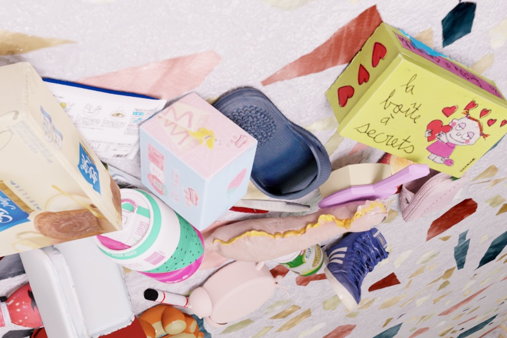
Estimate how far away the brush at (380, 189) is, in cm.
81.4
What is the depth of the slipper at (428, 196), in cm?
103.2
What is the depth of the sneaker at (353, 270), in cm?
104.6
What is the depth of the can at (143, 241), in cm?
70.8
